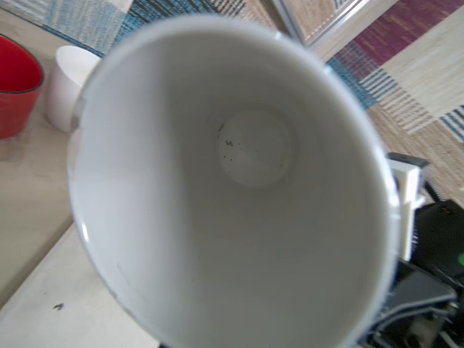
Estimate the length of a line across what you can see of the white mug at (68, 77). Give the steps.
Real size ≈ 11.3 cm
Edge pixels: (50, 122), (81, 47)
Size in pixels = √((81 - 50)² + (122 - 47)²) = 81 px
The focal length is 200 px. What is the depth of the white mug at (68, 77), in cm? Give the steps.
Depth = focal length · real size / size in pixels = 200 · 11.3 / 81 = 27.9 cm
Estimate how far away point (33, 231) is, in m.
0.23
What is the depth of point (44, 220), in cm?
24.2
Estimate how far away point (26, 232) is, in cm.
22.5
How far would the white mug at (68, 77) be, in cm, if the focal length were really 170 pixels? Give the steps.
Depth = focal length · real size / size in pixels = 170 · 11.3 / 81 = 23.7 cm
